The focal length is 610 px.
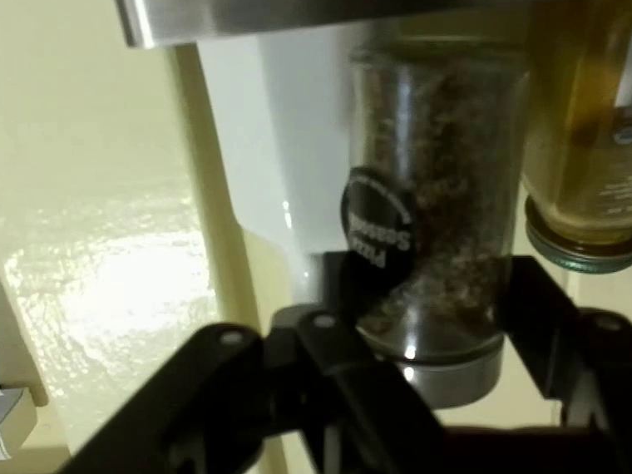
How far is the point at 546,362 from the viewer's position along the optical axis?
13.9 centimetres

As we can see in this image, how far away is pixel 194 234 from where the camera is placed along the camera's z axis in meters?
0.227

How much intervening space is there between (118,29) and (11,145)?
2.33 inches

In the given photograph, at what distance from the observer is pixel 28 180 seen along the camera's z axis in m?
0.219

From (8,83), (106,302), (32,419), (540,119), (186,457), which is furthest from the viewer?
(32,419)

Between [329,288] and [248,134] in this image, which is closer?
[329,288]

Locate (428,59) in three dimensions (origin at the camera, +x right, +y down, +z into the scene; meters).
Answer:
(0.023, -0.036, 0.123)

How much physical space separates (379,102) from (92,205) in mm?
134

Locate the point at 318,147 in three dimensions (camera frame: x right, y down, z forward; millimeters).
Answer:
(1, -25, 169)

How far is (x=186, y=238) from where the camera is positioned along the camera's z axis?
0.228 metres

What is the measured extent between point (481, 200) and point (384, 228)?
0.022 m

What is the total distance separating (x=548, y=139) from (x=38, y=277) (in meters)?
0.192

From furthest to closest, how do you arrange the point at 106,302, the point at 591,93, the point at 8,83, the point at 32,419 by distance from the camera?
the point at 32,419, the point at 106,302, the point at 8,83, the point at 591,93

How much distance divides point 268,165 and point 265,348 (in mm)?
66

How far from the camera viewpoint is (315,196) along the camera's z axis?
0.176 metres

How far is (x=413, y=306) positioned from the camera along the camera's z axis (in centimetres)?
14.3

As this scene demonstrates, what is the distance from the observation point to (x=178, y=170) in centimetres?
21.5

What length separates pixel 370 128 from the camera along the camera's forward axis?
0.134m

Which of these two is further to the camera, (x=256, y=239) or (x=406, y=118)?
(x=256, y=239)

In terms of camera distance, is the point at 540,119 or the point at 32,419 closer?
the point at 540,119

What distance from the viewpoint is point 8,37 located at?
196 mm

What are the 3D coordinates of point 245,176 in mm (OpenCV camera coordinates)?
(-21, -18, 183)

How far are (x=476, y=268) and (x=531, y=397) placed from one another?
180 millimetres
